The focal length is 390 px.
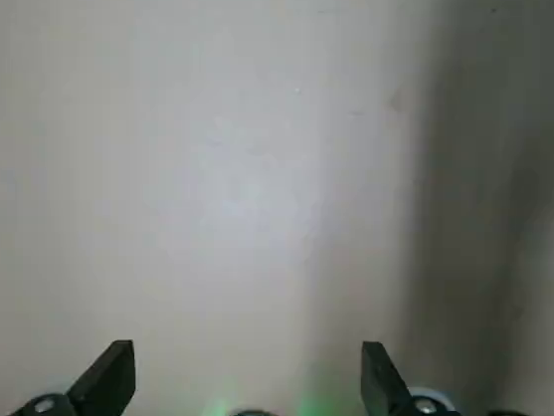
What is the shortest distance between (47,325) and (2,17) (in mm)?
514

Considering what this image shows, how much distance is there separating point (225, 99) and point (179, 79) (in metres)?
0.068

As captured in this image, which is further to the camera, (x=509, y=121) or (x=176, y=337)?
(x=176, y=337)

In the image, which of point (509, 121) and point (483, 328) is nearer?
point (509, 121)

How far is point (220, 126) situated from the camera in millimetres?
535

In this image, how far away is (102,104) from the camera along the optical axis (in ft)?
1.814

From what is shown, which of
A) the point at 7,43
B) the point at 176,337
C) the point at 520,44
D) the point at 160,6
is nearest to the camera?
the point at 520,44

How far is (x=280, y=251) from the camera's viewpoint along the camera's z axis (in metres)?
0.576

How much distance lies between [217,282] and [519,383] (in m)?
0.489

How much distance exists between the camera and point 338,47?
481 mm

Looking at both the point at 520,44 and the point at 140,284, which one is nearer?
the point at 520,44

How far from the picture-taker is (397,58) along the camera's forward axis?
1.555ft

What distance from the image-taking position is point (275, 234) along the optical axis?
57.0cm

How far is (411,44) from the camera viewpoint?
1.532 feet

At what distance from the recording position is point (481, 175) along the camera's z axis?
0.498 meters

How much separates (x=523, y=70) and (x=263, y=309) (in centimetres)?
47.4

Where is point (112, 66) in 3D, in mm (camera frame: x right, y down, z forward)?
(-227, -196, 534)

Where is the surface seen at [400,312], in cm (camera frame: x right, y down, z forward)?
(18.5, 15.6, 57.4)

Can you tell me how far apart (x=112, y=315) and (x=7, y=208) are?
25.2cm

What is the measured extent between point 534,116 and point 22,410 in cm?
55.4

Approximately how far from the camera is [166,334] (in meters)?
0.660

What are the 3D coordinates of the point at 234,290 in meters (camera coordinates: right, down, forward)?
(-0.068, 0.131, 0.611)

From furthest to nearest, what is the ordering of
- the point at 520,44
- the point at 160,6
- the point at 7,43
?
the point at 7,43 → the point at 160,6 → the point at 520,44
